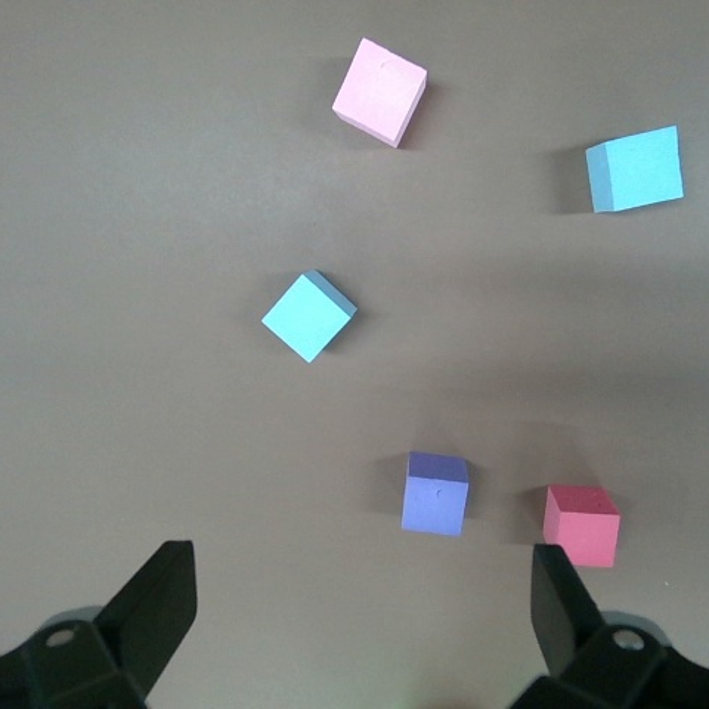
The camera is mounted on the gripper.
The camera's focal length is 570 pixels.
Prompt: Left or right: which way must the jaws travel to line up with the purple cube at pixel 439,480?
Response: right

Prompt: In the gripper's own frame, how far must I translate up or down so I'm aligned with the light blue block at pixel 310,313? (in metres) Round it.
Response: up 0.07 metres

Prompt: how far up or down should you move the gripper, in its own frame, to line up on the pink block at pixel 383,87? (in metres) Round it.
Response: up 0.26 metres

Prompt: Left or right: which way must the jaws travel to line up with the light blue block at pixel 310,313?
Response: left

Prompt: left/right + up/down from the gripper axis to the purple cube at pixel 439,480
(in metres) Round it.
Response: right 0.05 metres / down 0.09 metres

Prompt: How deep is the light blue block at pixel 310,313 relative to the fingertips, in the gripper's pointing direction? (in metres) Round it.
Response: 0.37 metres

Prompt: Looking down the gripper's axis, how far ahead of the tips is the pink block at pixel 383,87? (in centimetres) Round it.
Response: 34 centimetres

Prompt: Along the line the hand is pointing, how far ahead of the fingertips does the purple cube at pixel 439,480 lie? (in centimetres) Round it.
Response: 40 centimetres

